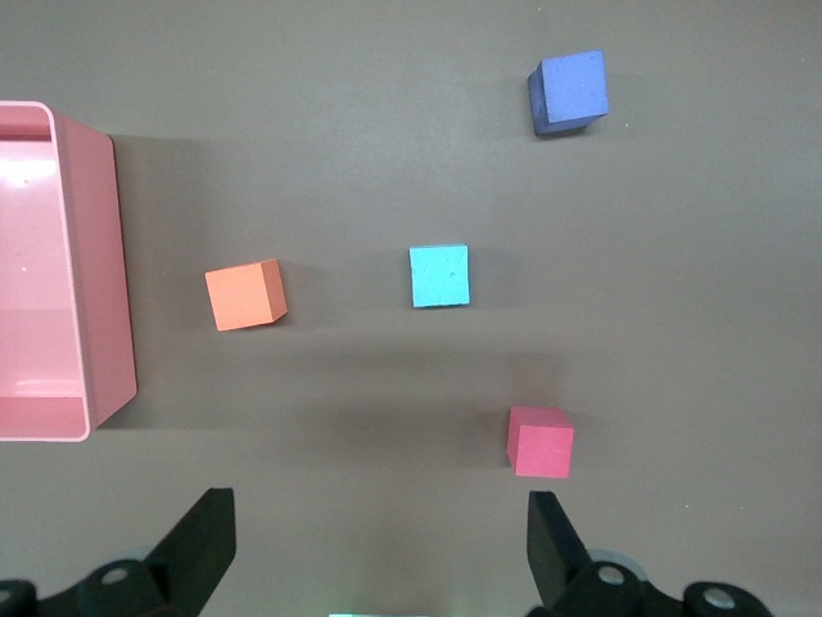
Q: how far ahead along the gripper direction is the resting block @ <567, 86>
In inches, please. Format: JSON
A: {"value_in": 13.0}
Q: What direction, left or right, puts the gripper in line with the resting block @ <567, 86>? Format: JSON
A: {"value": "right"}
